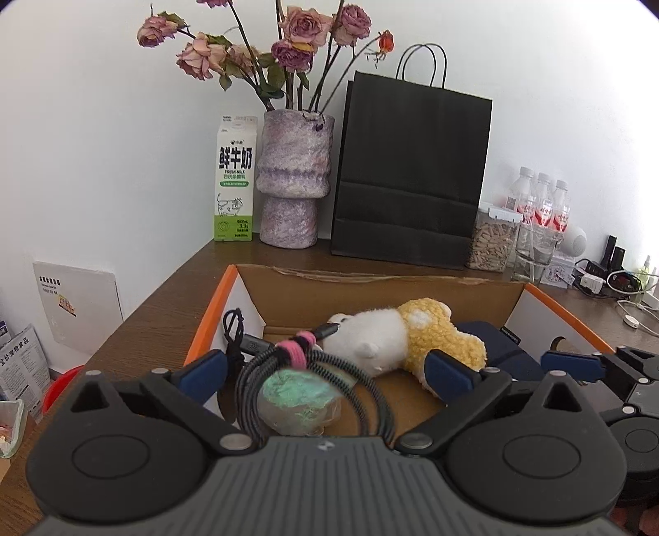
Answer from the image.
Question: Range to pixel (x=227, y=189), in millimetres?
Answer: 516 millimetres

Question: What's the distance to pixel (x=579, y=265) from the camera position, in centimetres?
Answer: 61.7 centimetres

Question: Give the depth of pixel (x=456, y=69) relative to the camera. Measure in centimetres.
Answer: 50.0 centimetres

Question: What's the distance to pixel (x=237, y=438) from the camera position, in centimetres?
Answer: 6.0 centimetres

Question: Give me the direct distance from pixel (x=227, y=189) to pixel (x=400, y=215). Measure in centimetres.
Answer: 30.8 centimetres

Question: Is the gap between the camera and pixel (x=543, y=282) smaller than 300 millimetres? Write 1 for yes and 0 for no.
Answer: 0

